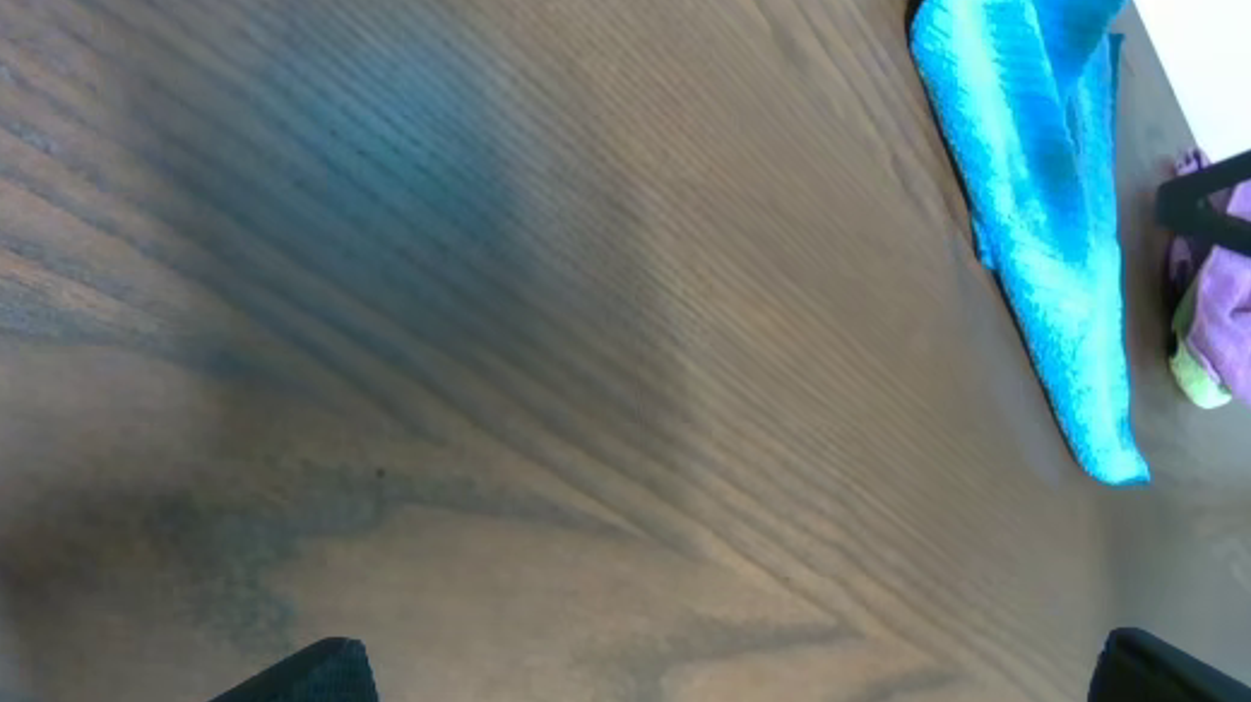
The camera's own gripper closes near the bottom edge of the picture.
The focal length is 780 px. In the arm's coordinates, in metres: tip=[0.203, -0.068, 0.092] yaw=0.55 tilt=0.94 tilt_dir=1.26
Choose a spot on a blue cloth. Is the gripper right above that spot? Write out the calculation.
Blue cloth: pixel (1014, 49)
Going straight down, the gripper lands at: (363, 583)
Error right in the image ≈ 0.257 m
Error up in the image ≈ 0.213 m
Image right, in the arm's axes = (cos(yaw), sin(yaw)) = (cos(0.55), sin(0.55)) = (0.853, 0.523)
Image up, in the arm's axes = (-sin(yaw), cos(yaw)) = (-0.523, 0.853)
Move = error right · image right + error up · image up = 0.257 · (0.853, 0.523) + 0.213 · (-0.523, 0.853) = (0.108, 0.316) m
Target = tip + move = (0.203, -0.068) + (0.108, 0.316) = (0.311, 0.248) m
Length of the move = √(0.108² + 0.316²) = 0.334 m
Lined up (within 0.02 m)? 0.334 ≥ 0.02, so no
